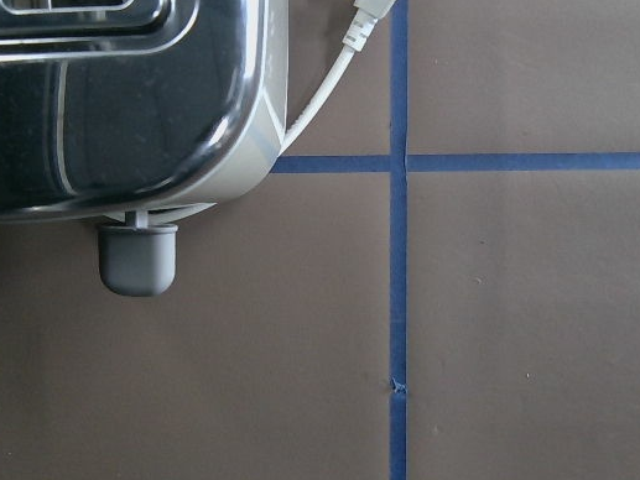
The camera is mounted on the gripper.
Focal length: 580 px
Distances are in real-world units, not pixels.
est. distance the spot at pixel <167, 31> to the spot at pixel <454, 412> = 0.280 m
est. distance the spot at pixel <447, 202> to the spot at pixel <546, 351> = 0.107 m
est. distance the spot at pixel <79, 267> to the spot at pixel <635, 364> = 0.335 m
